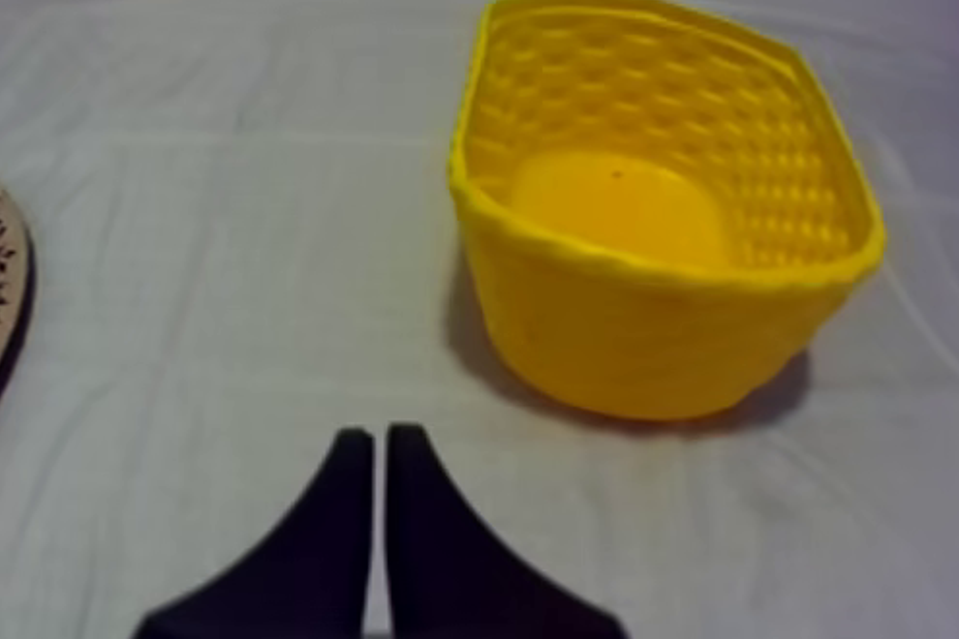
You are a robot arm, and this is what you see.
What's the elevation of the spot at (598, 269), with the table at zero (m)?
0.100 m

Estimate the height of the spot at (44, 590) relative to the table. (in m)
0.000 m

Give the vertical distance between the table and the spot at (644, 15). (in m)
0.092 m

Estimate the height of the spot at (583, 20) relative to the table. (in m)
0.085 m

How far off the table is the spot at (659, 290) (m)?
0.096 m

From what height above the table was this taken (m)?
0.264 m

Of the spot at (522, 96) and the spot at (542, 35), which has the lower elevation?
The spot at (522, 96)

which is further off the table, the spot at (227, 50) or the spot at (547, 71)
The spot at (547, 71)

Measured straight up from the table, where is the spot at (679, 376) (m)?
0.045 m

